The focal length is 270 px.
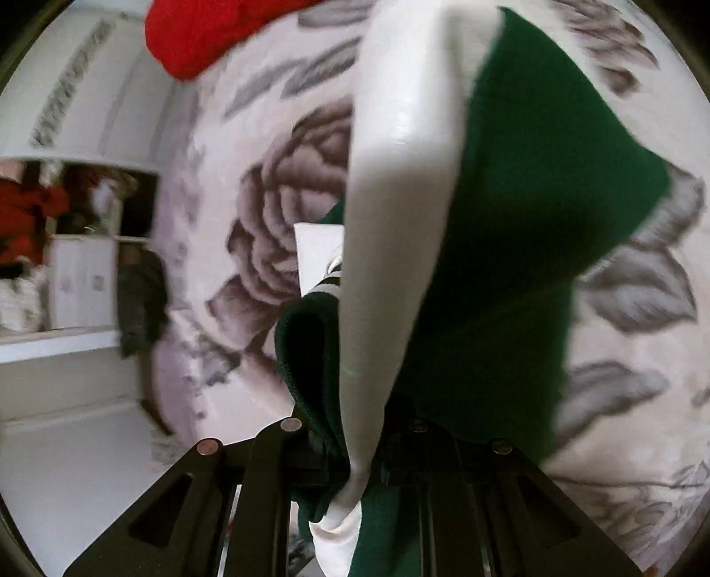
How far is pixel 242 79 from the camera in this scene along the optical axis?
1.266 ft

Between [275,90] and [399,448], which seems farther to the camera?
[275,90]

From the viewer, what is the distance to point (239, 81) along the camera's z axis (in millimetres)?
393

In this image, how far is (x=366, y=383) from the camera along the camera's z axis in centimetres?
6.4

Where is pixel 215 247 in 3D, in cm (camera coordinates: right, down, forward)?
(-21.2, -9.6, 39.3)

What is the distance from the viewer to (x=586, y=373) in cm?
16.4

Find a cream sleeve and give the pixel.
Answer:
(399, 221)

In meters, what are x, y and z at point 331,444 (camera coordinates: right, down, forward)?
(-0.006, 0.039, 0.074)

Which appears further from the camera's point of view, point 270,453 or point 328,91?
point 328,91

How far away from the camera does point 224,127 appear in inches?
15.87

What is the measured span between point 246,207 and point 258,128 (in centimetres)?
13.4

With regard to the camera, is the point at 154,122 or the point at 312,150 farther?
the point at 154,122

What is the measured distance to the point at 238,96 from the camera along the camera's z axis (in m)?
0.387

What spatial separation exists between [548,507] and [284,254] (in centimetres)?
32.2

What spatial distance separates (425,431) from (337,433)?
0.093ft

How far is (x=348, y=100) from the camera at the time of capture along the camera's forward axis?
0.889ft

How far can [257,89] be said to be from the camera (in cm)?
35.7

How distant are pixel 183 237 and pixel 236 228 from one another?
8.20 inches
